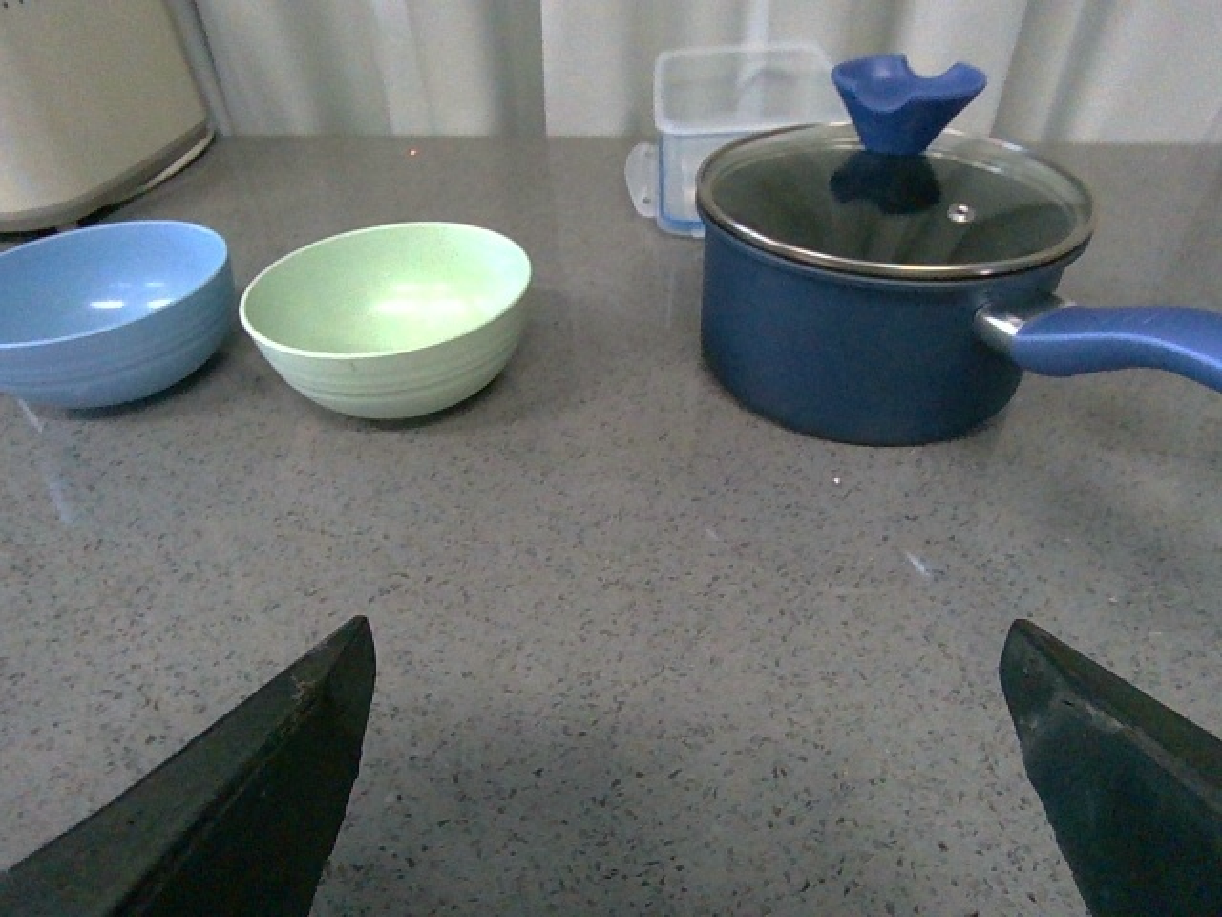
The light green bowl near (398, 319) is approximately 12.2 cm in width.
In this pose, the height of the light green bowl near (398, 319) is 5.4 cm.
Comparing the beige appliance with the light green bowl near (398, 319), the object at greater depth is the beige appliance.
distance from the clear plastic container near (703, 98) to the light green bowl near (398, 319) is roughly 38.9 cm
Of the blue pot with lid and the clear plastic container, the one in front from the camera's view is the blue pot with lid.
